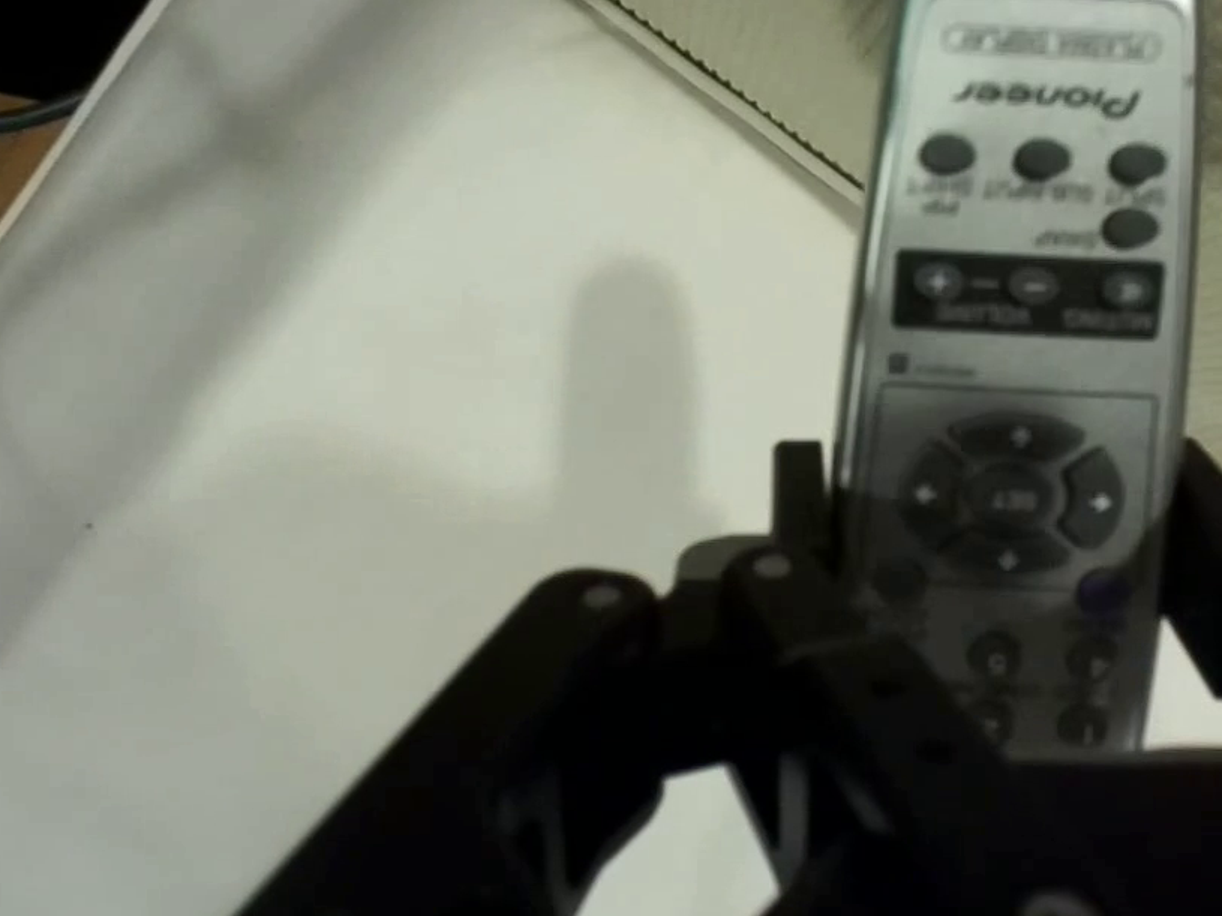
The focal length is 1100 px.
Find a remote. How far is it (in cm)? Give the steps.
Pixel: (1039, 75)
Edges: (856, 277), (1189, 317)
Apparent size = sqrt((1189 - 856)^2 + (317 - 277)^2) = 335 px
Real size: about 4.3 cm
Distance = focal length * real size / apparent size = 1100 * 4.3 / 335 = 14.1 cm
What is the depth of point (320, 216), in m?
0.41
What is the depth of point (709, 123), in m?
0.42
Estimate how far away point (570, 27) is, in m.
0.41
